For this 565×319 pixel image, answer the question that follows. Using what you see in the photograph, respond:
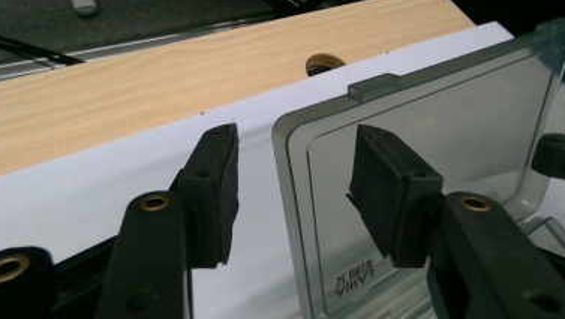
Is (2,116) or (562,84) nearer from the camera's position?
(562,84)

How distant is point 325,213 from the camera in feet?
0.476

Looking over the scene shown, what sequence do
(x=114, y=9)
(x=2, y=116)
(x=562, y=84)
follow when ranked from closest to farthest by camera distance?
(x=562, y=84) < (x=2, y=116) < (x=114, y=9)

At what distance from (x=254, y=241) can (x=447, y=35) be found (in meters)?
0.323

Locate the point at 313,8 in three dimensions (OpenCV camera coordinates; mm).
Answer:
(66, -315, 666)

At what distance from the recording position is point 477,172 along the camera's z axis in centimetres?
20.3

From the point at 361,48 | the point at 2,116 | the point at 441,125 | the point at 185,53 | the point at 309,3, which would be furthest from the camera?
the point at 309,3

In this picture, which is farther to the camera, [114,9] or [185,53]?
[114,9]

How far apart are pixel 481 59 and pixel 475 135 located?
47 mm

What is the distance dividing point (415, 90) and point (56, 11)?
52.30 inches

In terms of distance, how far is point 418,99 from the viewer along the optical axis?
0.486 feet

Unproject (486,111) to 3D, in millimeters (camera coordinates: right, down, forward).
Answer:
(112, -26, 179)

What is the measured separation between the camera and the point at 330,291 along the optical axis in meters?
0.168

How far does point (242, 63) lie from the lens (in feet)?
1.047

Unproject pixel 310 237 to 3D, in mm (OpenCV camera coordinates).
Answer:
(13, 35, 146)

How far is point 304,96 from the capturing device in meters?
0.288

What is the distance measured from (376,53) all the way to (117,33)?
1027mm

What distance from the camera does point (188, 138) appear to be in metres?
0.248

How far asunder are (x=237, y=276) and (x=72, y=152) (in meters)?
0.159

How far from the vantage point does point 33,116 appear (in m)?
0.250

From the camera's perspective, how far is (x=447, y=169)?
188mm

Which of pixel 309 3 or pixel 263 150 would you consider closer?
pixel 263 150

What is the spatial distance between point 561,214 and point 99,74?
428mm
